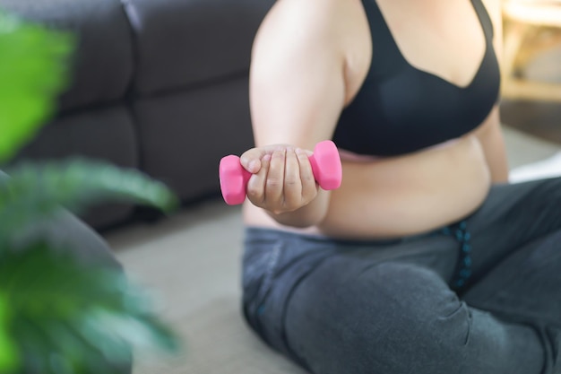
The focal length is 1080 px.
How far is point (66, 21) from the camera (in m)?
2.217
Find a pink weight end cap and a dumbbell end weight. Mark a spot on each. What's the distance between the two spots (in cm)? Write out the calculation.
Pink weight end cap: pixel (232, 180), depth ≈ 151.9 cm
Dumbbell end weight: pixel (326, 165), depth ≈ 153.9 cm
Offset in the image plane ≈ 13.5 cm
Depth offset = 153.9 − 151.9 = 2.0 cm
Total distance = √(offset in the image plane² + depth offset²) = √(13.5² + 2.0²) = 13.6 cm
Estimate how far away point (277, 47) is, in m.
1.760
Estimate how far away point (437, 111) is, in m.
1.858
